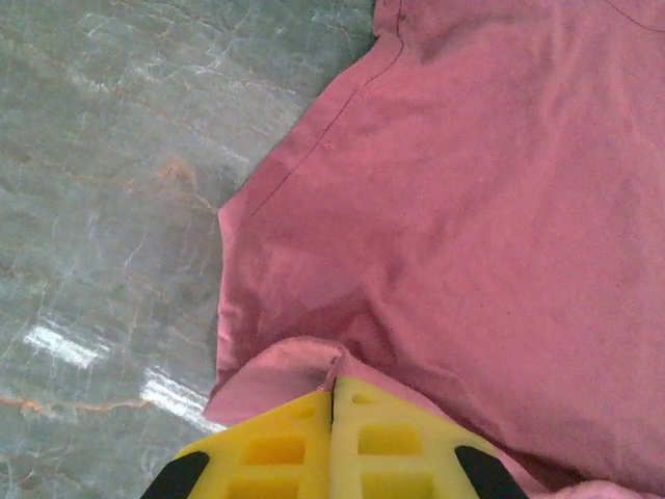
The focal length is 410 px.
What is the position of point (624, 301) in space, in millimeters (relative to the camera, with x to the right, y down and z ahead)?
(238, 41, 324)

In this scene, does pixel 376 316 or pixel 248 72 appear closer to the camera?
pixel 248 72

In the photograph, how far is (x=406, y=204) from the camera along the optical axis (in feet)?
0.85

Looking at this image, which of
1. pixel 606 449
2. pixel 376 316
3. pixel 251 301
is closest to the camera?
pixel 251 301

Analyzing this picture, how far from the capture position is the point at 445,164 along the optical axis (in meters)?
0.26

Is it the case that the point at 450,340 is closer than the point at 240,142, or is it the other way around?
the point at 240,142

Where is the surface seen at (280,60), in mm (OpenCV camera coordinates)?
(-26, -105, 226)

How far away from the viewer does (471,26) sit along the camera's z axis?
253 mm

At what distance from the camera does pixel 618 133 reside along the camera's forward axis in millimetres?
297

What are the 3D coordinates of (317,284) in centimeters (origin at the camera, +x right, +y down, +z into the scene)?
(-0.6, 2.1, 25.1)

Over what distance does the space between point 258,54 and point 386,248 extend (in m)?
0.14

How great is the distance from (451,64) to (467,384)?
0.21 meters

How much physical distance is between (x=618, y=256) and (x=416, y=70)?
0.22 metres

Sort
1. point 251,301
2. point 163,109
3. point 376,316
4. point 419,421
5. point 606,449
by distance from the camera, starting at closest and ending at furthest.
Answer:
point 419,421
point 163,109
point 251,301
point 376,316
point 606,449

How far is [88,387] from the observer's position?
22.5 cm

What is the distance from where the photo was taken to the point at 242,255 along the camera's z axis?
0.24 m

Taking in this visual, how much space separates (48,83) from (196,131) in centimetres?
7.2

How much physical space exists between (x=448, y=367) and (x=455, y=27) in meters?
0.22

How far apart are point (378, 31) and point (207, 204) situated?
0.14m

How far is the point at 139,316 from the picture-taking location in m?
0.23

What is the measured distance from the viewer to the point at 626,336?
329mm

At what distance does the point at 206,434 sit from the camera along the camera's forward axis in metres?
0.25

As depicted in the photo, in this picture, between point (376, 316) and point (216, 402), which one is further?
point (376, 316)
